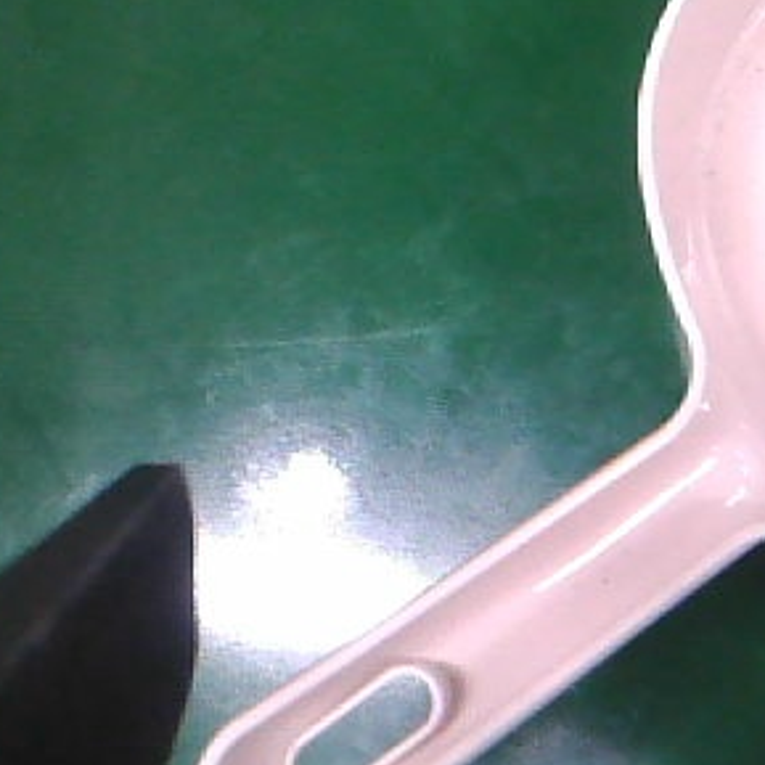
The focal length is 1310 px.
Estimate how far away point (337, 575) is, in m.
0.340
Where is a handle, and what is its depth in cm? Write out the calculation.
Location: (498, 636)
Edges: (427, 591), (523, 718)
Size in pixels = sqrt((523 - 427)^2 + (718 - 591)^2) = 159 px
True size: about 2.9 cm
Depth = focal length * true size / size in pixels = 1310 * 2.9 / 159 = 23.9 cm
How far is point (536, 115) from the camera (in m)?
0.364
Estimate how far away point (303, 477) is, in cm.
34.8
